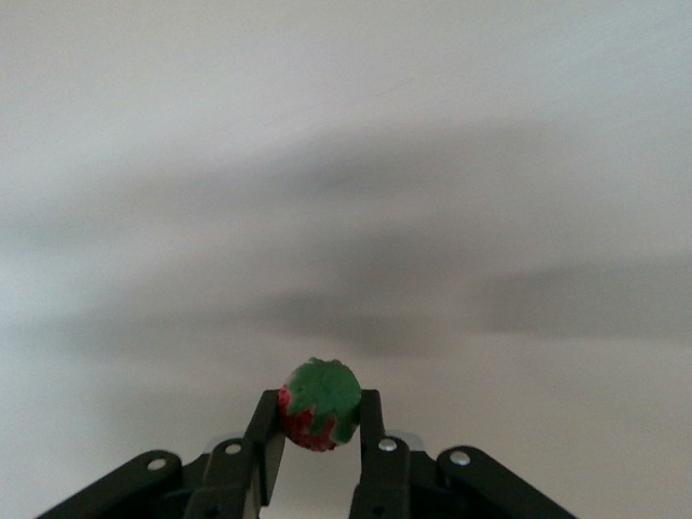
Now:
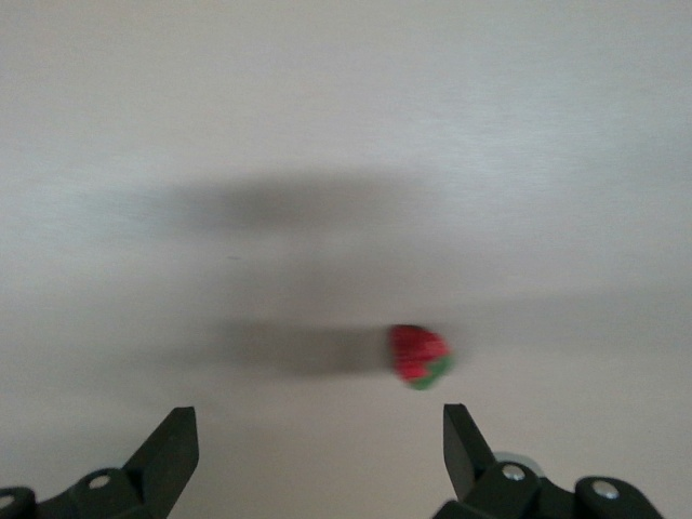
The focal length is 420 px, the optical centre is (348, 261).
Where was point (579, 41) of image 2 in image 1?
out of view
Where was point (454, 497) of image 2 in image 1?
on the gripper
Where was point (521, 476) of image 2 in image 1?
on the gripper
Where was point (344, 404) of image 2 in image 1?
out of view
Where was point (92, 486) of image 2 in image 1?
on the gripper
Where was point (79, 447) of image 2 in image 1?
[654, 235]
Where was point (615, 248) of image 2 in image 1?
out of view
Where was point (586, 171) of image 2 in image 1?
out of view
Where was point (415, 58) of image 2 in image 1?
out of view
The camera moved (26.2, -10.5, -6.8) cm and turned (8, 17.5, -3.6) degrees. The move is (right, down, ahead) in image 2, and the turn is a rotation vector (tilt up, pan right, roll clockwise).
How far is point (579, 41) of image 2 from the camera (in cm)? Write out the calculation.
Same point in image 1: out of view, so can't triangulate
Depth ≈ 21.3 cm
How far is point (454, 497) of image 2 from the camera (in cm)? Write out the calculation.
Same point in image 1: it moves with the camera, so can't triangulate
Depth ≈ 26.9 cm
